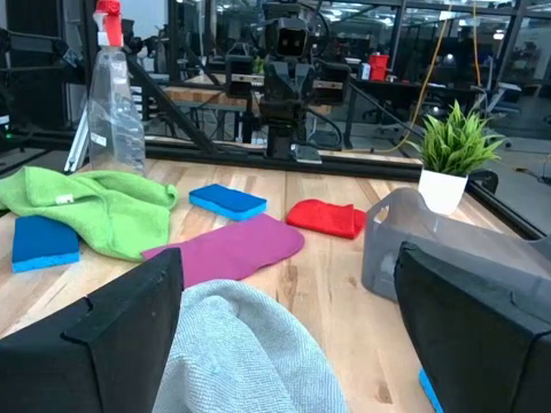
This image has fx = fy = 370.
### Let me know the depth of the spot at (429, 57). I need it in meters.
roughly 4.007 m

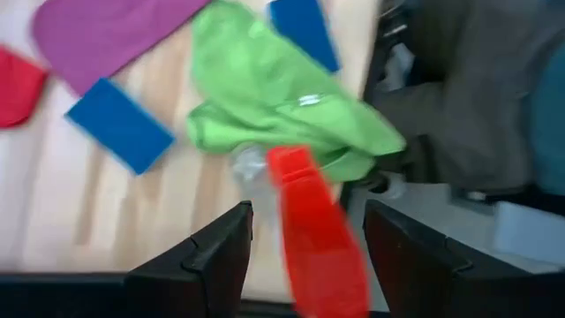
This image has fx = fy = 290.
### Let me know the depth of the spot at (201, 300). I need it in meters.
roughly 0.057 m

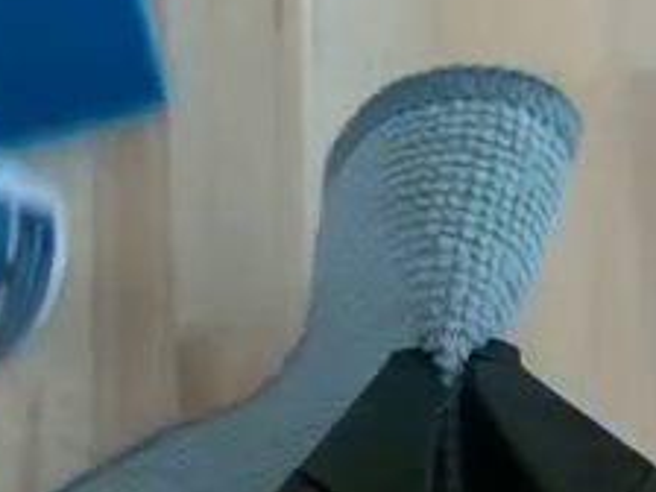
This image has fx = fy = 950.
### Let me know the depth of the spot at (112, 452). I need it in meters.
roughly 0.314 m

